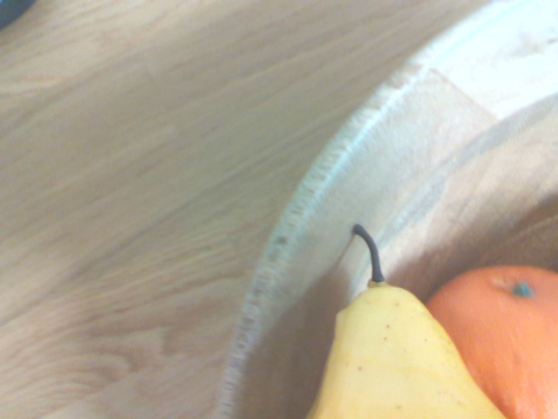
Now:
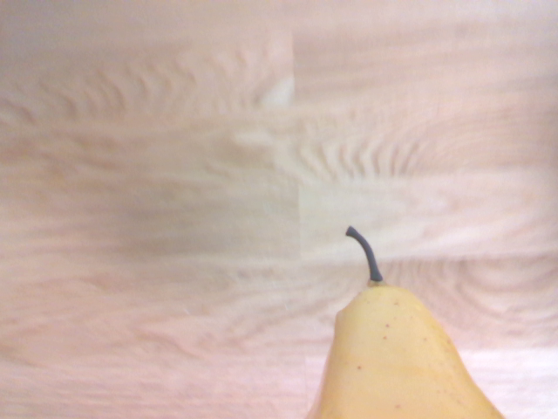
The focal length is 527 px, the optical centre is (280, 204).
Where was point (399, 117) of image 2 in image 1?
out of view
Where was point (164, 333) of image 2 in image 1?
out of view
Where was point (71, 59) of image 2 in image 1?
out of view
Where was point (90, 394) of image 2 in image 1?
out of view
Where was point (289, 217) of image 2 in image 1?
out of view
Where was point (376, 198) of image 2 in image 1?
out of view
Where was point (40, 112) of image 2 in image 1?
out of view
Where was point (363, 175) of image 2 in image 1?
out of view
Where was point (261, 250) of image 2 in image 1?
out of view
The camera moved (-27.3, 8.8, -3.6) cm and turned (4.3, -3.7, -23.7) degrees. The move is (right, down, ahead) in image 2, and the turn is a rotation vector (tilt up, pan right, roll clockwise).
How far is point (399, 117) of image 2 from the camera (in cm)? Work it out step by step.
Same point in image 1: out of view, so can't triangulate
Depth ~ 32.3 cm
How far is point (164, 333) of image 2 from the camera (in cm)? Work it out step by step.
Same point in image 1: out of view, so can't triangulate
Depth ~ 34.2 cm
